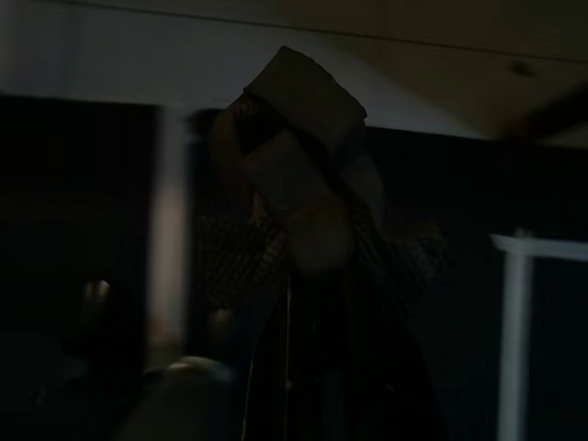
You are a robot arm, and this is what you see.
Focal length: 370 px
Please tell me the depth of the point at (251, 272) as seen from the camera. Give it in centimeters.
It's about 9.1 centimeters away.
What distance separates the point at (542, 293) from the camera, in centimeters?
About 66.1 centimeters.
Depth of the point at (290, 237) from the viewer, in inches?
About 3.2 inches from the camera.
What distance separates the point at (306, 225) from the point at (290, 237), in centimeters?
Just about 0.4 centimeters.
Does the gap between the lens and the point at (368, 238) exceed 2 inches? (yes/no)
Yes
